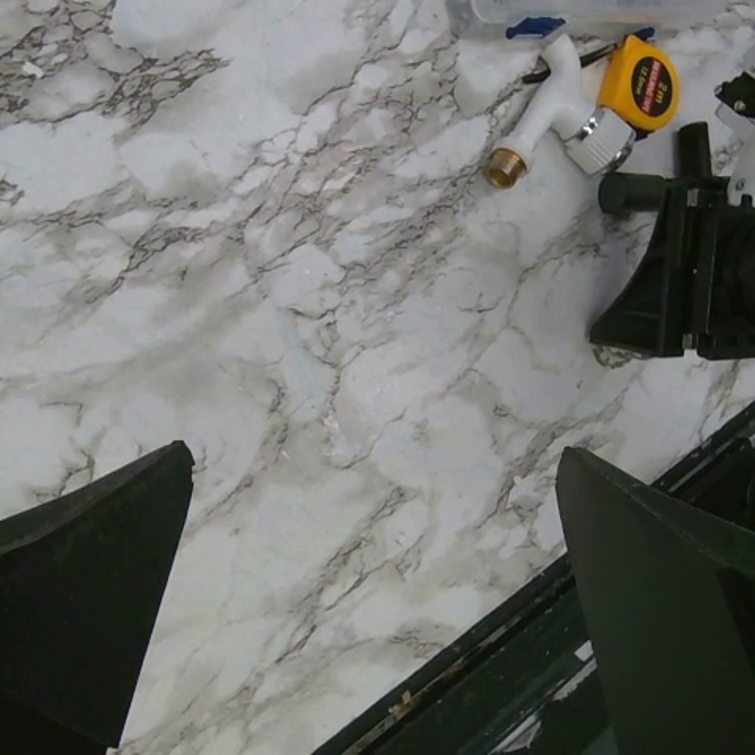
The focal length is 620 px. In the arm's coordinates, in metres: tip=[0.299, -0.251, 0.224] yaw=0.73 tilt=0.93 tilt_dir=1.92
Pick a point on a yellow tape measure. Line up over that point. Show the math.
Yellow tape measure: at (640, 87)
Spot straight below the gripper: (219, 406)
Gap right in the picture ≈ 0.279 m
Gap up in the picture ≈ 0.212 m
Picture right, in the arm's axes = (cos(yaw), sin(yaw)) = (cos(0.73), sin(0.73)) = (0.745, 0.667)
Picture up, in the arm's axes = (-sin(yaw), cos(yaw)) = (-0.667, 0.745)
Move = gap right * picture right + gap up * picture up = 0.279 * (0.745, 0.667) + 0.212 * (-0.667, 0.745) = (0.066, 0.344) m
New position = tip + move = (0.299, -0.251) + (0.066, 0.344) = (0.365, 0.093) m
Length of the move = sqrt(0.066^2 + 0.344^2) = 0.350 m
Already lined up (within 0.02 m)? 0.350 >= 0.02, so no
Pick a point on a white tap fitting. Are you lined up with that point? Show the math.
White tap fitting: at (600, 140)
Spot straight below the gripper: (219, 406)
Gap right in the picture ≈ 0.231 m
Gap up in the picture ≈ 0.165 m
Picture right, in the arm's axes = (cos(yaw), sin(yaw)) = (cos(0.73), sin(0.73)) = (0.745, 0.667)
Picture up, in the arm's axes = (-sin(yaw), cos(yaw)) = (-0.667, 0.745)
Move = gap right * picture right + gap up * picture up = 0.231 * (0.745, 0.667) + 0.165 * (-0.667, 0.745) = (0.062, 0.277) m
New position = tip + move = (0.299, -0.251) + (0.062, 0.277) = (0.361, 0.026) m
Length of the move = sqrt(0.062^2 + 0.277^2) = 0.284 m
Lined up (within 0.02 m)? 0.284 >= 0.02, so no
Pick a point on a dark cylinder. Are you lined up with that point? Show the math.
Dark cylinder: at (623, 192)
Spot straight below the gripper: (219, 406)
Gap right in the picture ≈ 0.261 m
Gap up in the picture ≈ 0.138 m
Picture right, in the arm's axes = (cos(yaw), sin(yaw)) = (cos(0.73), sin(0.73)) = (0.745, 0.667)
Picture up, in the arm's axes = (-sin(yaw), cos(yaw)) = (-0.667, 0.745)
Move = gap right * picture right + gap up * picture up = 0.261 * (0.745, 0.667) + 0.138 * (-0.667, 0.745) = (0.102, 0.277) m
New position = tip + move = (0.299, -0.251) + (0.102, 0.277) = (0.401, 0.026) m
Length of the move = sqrt(0.102^2 + 0.277^2) = 0.295 m
Lined up (within 0.02 m)? 0.295 >= 0.02, so no
